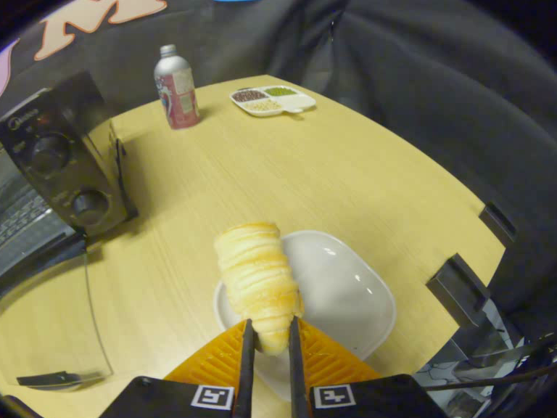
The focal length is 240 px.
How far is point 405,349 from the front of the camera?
16.0cm

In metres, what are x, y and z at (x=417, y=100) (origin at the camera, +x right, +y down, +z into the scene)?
(0.443, -0.418, 0.595)

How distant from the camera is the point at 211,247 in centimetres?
23.4

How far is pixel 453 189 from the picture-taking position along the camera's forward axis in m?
0.292

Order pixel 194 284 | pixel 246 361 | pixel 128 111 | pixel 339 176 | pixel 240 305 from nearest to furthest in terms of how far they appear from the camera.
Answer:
pixel 246 361 → pixel 240 305 → pixel 194 284 → pixel 339 176 → pixel 128 111

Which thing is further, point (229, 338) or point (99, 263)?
point (99, 263)

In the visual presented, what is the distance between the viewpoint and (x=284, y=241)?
229 mm

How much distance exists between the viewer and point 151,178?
0.312 metres

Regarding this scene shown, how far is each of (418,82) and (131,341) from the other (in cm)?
92.4

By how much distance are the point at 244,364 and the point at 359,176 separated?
11.16 inches

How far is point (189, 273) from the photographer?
0.213m

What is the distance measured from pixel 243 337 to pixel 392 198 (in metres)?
0.254

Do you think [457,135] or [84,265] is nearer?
[84,265]

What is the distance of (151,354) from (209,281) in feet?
0.339

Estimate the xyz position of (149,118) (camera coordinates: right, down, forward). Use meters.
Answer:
(-0.296, -0.251, 0.458)

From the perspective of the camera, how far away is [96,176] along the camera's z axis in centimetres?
16.5

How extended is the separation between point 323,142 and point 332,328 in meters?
0.296

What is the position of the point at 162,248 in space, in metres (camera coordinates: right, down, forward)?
(-0.125, 0.046, 0.232)

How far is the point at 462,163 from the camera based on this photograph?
55.9cm

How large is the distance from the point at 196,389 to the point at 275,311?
78 millimetres

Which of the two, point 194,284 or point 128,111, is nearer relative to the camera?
point 194,284

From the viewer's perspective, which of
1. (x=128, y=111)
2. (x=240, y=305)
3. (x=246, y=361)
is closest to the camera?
(x=246, y=361)

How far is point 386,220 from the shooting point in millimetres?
256
